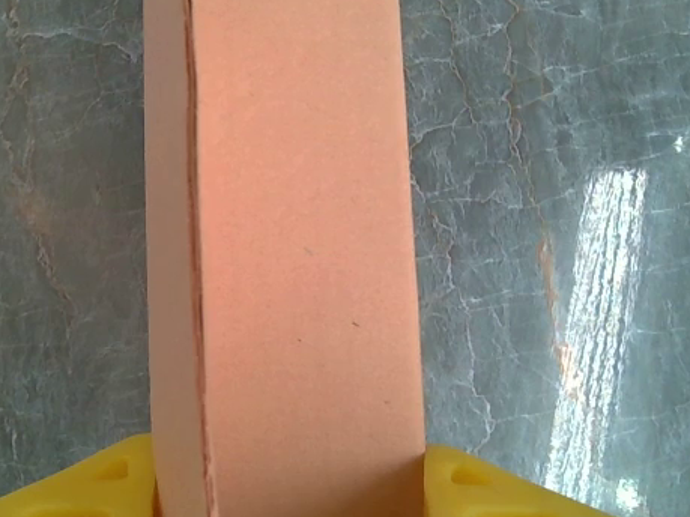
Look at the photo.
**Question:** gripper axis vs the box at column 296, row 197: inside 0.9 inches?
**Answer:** no

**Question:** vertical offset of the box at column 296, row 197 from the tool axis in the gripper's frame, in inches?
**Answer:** 1.7 inches up

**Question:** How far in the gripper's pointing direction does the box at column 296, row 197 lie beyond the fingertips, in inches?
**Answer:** 0.3 inches

